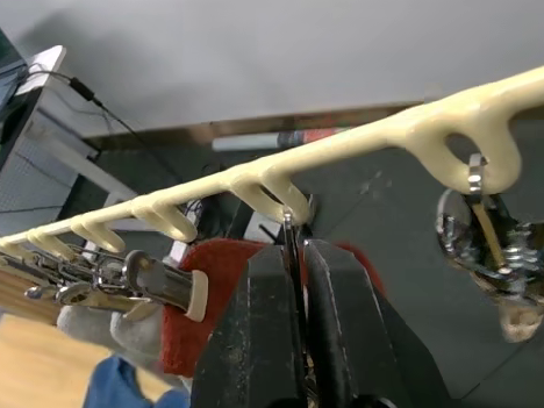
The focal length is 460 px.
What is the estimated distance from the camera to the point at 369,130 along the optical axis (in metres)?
0.092

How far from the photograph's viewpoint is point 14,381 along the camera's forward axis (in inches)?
19.77

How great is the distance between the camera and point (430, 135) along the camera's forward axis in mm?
87

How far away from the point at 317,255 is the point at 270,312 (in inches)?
0.82

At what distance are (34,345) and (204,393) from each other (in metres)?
0.544

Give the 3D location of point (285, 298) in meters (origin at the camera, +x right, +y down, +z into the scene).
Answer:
(0.002, 0.015, 0.074)

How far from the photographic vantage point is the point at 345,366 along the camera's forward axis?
2.46 inches

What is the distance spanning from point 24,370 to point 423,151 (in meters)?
0.554

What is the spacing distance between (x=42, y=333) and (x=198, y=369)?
53.5 cm

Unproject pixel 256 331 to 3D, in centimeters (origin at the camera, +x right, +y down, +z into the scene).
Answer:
(-0.2, 1.9, 6.7)

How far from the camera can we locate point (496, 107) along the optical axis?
0.261ft

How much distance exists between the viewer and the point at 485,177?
91 millimetres

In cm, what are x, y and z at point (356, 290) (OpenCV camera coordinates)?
(1.4, 1.4, 7.7)

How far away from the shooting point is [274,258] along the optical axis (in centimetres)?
8.5

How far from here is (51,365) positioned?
1.578 ft

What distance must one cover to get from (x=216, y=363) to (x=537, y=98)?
0.068m

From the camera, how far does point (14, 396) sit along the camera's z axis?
489 mm
